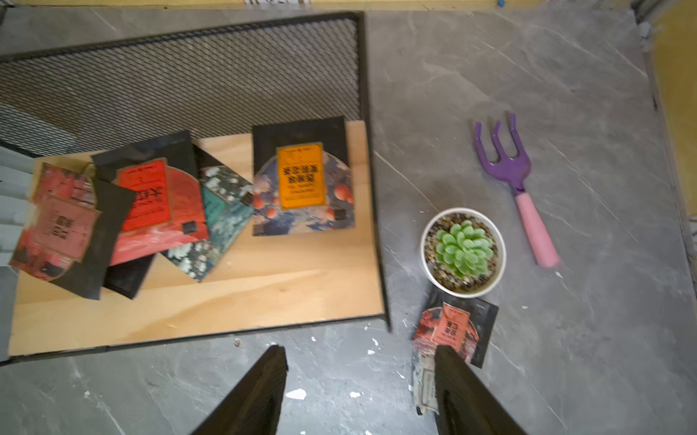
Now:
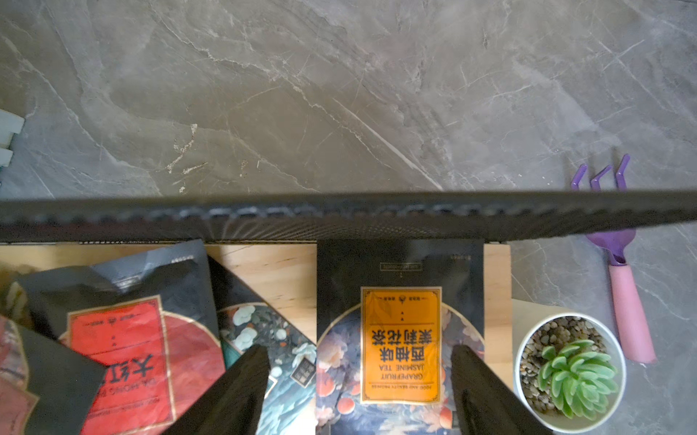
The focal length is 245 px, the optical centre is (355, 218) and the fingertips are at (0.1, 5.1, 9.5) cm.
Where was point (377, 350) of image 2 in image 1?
[286, 178]
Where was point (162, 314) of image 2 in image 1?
[166, 167]
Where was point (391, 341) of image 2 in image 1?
[294, 172]
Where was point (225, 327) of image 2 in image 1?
[201, 177]
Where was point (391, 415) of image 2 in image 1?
[298, 216]
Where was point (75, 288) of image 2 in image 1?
[121, 159]
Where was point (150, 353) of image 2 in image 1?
[159, 186]
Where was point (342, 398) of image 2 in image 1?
[268, 208]
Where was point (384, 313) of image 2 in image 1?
[290, 158]
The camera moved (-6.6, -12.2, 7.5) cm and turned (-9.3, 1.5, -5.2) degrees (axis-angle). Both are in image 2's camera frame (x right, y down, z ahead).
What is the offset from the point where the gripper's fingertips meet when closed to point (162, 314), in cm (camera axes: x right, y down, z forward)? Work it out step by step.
Match in image 1: (166, 167)
Lens distortion: small
With the camera's turn undone = (166, 167) rotated by (9.3, -1.5, 5.2) degrees = (152, 103)
Disparity in y = 103 - 314 = -211 px
Pixels from centre = 103 - 218 = -115 px
Depth = (focal length * move down - pixels from centre * move ahead) / disparity = (245 * (-12.2) - (-115) * 7.5) / (-211) = (-2989 - (-862.5)) / (-211) = -2126.5 / (-211) = 10.1 cm
Right of the camera ≈ -8.0 cm
Down from the camera ≈ 3.7 cm
Offset = (right, down, depth) - fingertips = (-8.0, 3.7, 10.1) - (0.1, 5.1, 9.5) = (-8.1, -1.4, 0.6) cm
Would closing now pinch that exact spot? no
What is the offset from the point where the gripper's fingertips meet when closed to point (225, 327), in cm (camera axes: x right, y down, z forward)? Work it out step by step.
Match in image 1: (201, 177)
Lens distortion: small
With the camera's turn undone = (201, 177) rotated by (9.3, -1.5, 5.2) degrees = (191, 118)
Disparity in y = 118 - 327 = -209 px
Pixels from centre = 118 - 218 = -100 px
Depth = (focal length * move down - pixels from centre * move ahead) / disparity = (245 * (-12.2) - (-100) * 7.5) / (-209) = (-2989 - (-750)) / (-209) = -2239 / (-209) = 10.7 cm
Right of the camera ≈ -5.8 cm
Down from the camera ≈ 4.5 cm
Offset = (right, down, depth) - fingertips = (-5.8, 4.5, 10.7) - (0.1, 5.1, 9.5) = (-5.9, -0.6, 1.2) cm
Would closing now pinch that exact spot? no
